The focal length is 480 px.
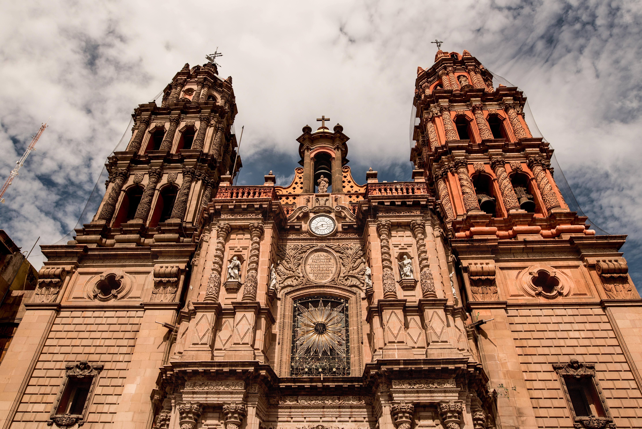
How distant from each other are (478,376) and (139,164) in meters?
21.3

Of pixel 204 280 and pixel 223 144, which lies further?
pixel 223 144

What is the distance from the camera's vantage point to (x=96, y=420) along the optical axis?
1711cm

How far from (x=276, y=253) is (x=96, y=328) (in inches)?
313

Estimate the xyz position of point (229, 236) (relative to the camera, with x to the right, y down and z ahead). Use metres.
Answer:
(-3.87, 0.94, 20.41)

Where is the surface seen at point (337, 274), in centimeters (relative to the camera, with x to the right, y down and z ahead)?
(71, 254, 2045)

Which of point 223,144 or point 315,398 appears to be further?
point 223,144

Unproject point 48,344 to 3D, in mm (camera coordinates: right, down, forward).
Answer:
(-10914, 5198, 19375)

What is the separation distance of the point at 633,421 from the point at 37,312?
22826mm

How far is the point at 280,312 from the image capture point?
19.4 meters

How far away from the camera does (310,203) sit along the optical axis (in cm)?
2352

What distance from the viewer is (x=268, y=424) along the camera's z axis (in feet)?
53.4

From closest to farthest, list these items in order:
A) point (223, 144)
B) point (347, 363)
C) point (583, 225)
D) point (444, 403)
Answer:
1. point (444, 403)
2. point (347, 363)
3. point (583, 225)
4. point (223, 144)

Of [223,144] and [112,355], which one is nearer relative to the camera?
[112,355]

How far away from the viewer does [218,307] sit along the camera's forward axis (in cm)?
1742

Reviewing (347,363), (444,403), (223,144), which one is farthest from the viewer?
(223,144)

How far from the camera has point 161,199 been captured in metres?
26.8

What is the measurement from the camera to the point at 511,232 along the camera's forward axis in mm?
22750

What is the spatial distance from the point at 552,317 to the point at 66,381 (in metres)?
18.9

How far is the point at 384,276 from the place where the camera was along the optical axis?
18406 mm

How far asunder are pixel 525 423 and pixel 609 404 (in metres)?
3.15

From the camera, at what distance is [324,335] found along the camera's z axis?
18938mm

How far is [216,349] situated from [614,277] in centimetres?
1612
